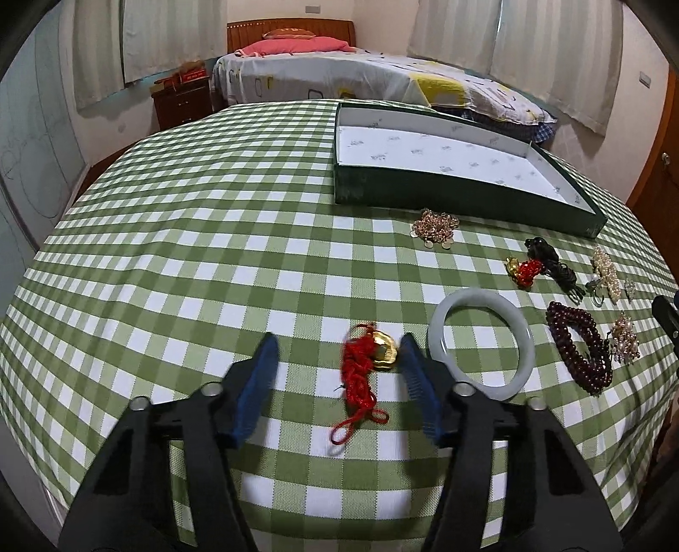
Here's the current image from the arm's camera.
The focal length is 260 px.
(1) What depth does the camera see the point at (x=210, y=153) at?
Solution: ~0.273 meters
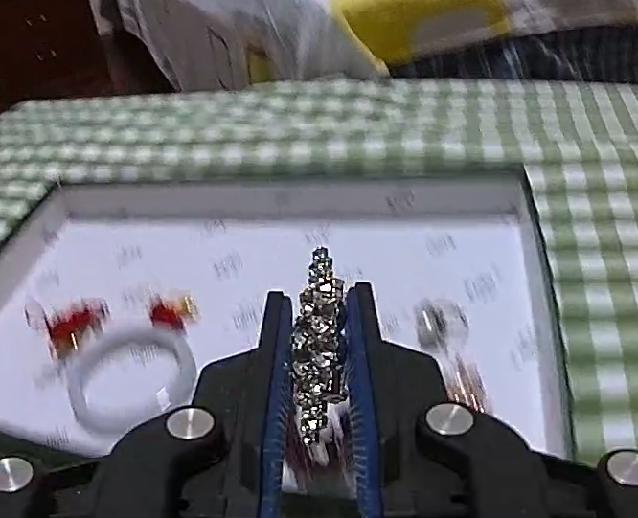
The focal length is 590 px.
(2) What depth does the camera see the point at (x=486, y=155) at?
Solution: ~0.401 meters
